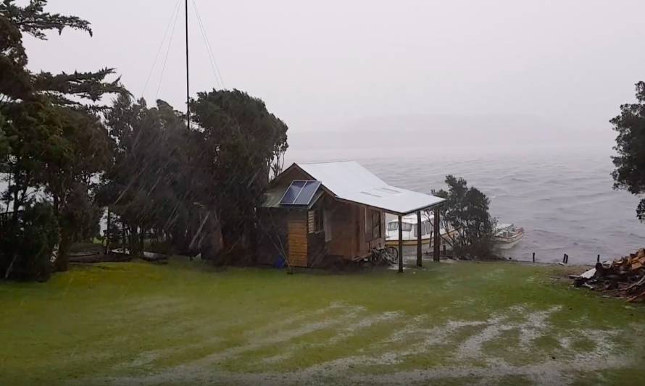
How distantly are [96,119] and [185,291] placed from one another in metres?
6.81

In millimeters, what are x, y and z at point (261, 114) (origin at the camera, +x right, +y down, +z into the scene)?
(-2436, -3151, 20719)

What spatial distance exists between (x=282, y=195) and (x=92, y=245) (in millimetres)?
9925

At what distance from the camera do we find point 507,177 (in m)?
71.8

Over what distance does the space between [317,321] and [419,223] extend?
10911 mm

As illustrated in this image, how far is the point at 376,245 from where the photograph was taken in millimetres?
23328

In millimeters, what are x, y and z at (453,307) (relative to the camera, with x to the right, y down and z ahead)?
(3074, 2691, 12094)

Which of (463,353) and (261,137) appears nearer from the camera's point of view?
(463,353)

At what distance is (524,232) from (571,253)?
23.7 feet

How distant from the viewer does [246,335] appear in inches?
356

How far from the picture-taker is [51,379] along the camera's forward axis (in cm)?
642

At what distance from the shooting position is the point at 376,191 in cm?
2245

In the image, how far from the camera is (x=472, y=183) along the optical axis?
62188 mm

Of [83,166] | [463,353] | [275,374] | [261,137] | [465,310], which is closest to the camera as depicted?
[275,374]

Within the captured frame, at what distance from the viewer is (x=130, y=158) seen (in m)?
21.5

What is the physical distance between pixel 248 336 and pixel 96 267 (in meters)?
10.1

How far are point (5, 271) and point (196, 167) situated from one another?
7.75 metres

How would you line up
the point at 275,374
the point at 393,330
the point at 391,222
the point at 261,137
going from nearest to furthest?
the point at 275,374
the point at 393,330
the point at 261,137
the point at 391,222

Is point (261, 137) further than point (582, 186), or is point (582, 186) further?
point (582, 186)

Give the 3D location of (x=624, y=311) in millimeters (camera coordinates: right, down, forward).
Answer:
(6882, 2710, 11734)

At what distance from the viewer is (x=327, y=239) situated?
20625 mm

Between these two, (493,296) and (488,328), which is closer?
(488,328)

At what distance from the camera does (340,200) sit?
1916cm
